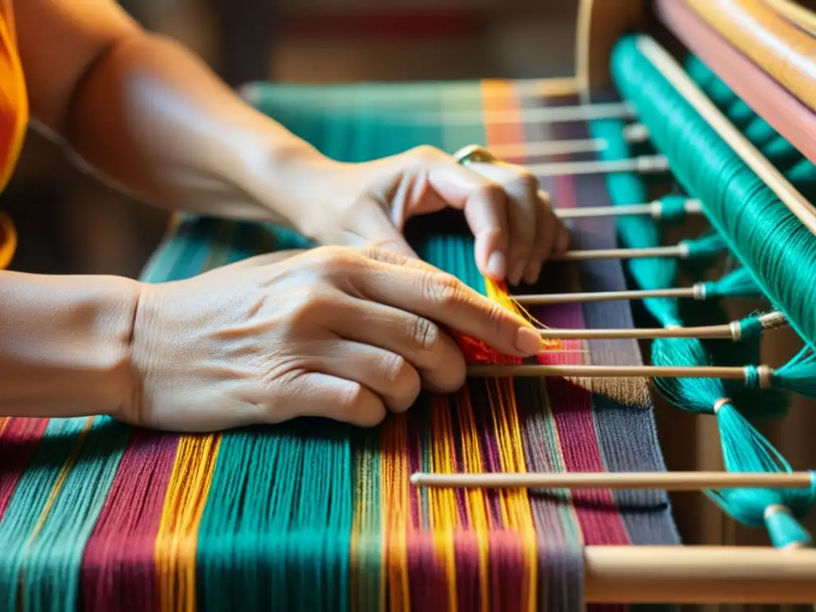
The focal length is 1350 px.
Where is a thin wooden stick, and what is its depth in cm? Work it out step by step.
Position in the image: (610, 371)
Endpoints: (468, 371), (769, 371)
Apparent size = 769 - 468 = 301 px
Actual size: about 14.0 cm
Distance = focal length * actual size / apparent size = 1350 * 14.0 / 301 = 62.8 cm
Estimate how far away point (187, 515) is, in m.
0.568
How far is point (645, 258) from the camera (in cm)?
75.6
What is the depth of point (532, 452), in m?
0.597
